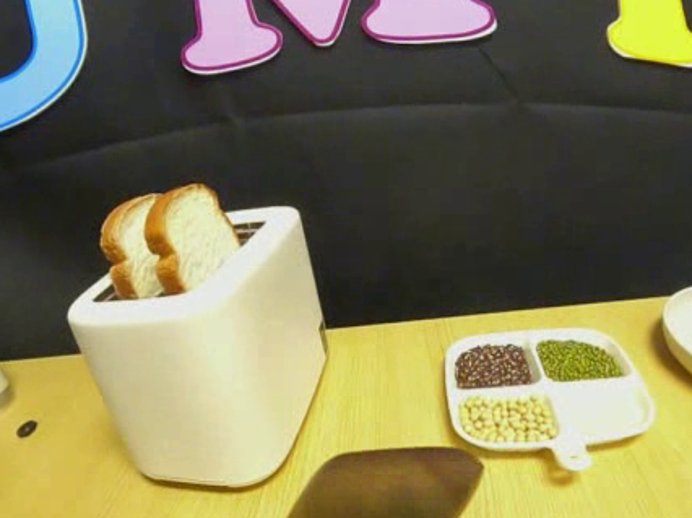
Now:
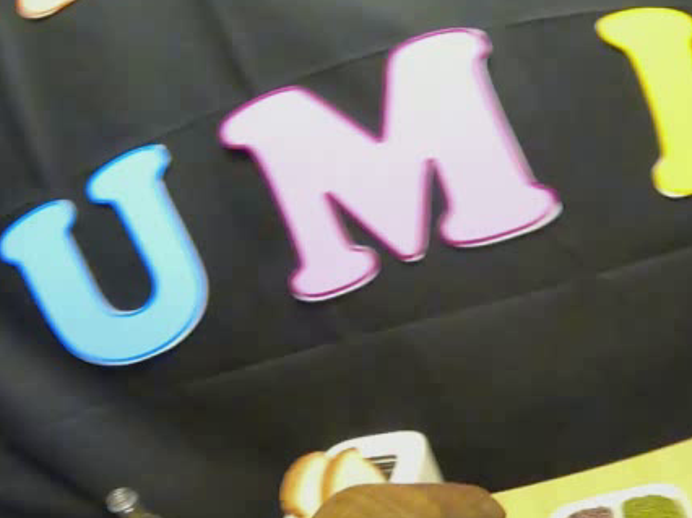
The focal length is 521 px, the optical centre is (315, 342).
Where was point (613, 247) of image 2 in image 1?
[549, 83]
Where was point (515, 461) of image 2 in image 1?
[411, 298]
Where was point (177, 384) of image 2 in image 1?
[32, 165]
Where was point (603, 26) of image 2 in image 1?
out of view
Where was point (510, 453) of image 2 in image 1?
[407, 289]
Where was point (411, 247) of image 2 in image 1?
[325, 33]
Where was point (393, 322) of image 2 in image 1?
[289, 109]
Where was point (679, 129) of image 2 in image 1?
[641, 3]
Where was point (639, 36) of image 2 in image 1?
out of view
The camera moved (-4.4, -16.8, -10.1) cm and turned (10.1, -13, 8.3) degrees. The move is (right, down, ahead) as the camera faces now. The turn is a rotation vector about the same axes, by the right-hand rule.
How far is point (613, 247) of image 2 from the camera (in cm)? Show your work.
Match in image 1: (549, 83)
Lens distortion: too large to triangulate
Depth ≈ 59.9 cm
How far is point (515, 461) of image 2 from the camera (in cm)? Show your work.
Match in image 1: (411, 298)
Lens distortion: too large to triangulate
Depth ≈ 71.0 cm
